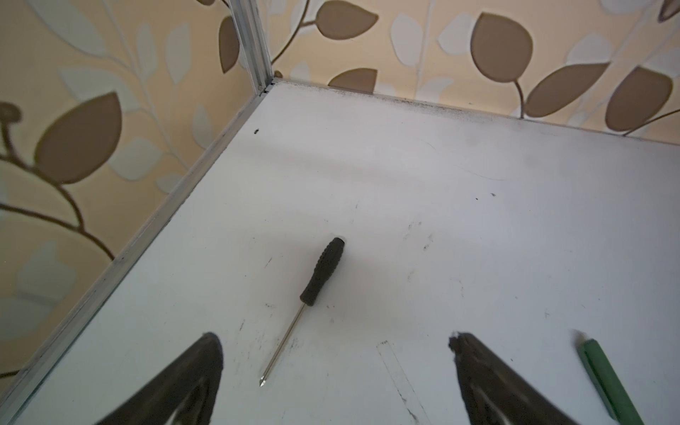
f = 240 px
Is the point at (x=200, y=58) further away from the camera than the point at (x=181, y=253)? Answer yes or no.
yes
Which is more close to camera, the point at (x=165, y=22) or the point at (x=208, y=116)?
point at (x=165, y=22)
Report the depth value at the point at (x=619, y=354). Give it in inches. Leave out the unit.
8.6
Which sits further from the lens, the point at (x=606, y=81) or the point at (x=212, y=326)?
point at (x=606, y=81)
